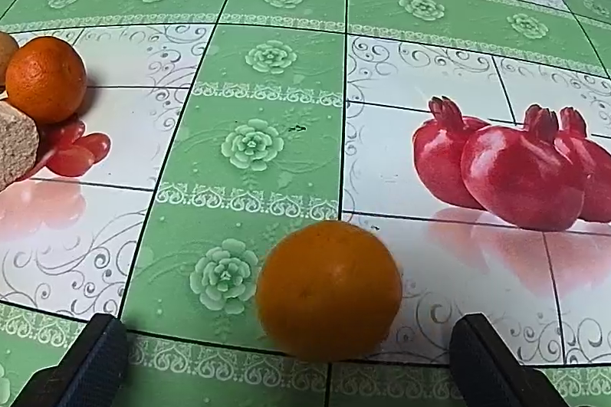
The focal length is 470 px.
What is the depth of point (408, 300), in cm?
12.5
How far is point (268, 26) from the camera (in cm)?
20.1
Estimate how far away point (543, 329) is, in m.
0.117
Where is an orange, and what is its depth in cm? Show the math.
Position in the image: (330, 282)
Endpoints: (257, 291), (401, 291)
Size in pixels = 401 − 257 = 144 px
Actual size ≈ 3.2 cm
Distance from the camera = focal length × actual size ÷ size in pixels = 470 × 3.2 ÷ 144 = 10.4 cm
